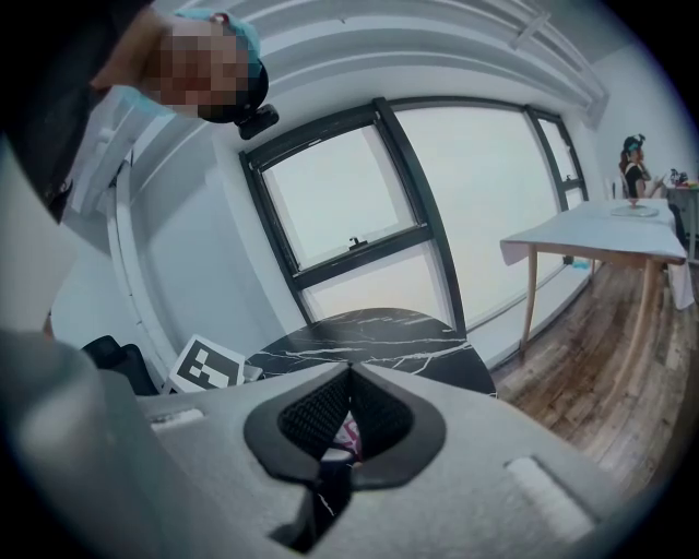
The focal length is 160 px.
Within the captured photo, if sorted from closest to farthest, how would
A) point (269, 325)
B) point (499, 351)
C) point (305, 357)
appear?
point (305, 357), point (269, 325), point (499, 351)

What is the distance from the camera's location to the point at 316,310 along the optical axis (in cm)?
105.8

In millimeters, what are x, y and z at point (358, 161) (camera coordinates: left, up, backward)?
(-44, 734, -881)

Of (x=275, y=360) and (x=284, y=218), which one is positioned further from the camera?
(x=284, y=218)

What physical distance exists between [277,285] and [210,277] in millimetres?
341

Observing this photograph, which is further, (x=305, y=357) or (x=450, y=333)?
(x=305, y=357)

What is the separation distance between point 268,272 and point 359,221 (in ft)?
1.969

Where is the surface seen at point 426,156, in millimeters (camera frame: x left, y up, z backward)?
(-475, 789, -850)

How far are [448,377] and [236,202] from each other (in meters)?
0.977

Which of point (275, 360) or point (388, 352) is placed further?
point (275, 360)

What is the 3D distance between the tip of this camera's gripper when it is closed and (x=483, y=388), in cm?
24.3

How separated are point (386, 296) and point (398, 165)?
809mm

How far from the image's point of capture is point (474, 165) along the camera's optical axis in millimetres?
855

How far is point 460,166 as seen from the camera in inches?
33.86

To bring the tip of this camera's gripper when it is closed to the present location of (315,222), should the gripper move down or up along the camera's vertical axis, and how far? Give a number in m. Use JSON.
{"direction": "up", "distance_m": 0.411}

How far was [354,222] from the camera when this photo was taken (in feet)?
3.186

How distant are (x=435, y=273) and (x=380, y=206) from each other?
554mm

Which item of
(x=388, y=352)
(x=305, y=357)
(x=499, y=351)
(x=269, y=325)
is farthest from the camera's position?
(x=499, y=351)

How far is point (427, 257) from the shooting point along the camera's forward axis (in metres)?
0.992

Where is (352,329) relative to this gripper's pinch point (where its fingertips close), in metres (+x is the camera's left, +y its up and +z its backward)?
(-0.009, -0.109, -0.431)

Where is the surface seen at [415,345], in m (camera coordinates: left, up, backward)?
(-0.145, -0.147, -0.346)

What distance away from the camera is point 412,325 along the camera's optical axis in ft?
1.388

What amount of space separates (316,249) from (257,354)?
2.185 ft

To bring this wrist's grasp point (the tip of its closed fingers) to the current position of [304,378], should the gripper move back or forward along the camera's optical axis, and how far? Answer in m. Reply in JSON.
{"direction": "back", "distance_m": 0.022}

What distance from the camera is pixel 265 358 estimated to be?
0.548m

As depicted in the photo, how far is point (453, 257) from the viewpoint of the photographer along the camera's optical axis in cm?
97.6

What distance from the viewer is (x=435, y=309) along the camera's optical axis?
1.077 metres
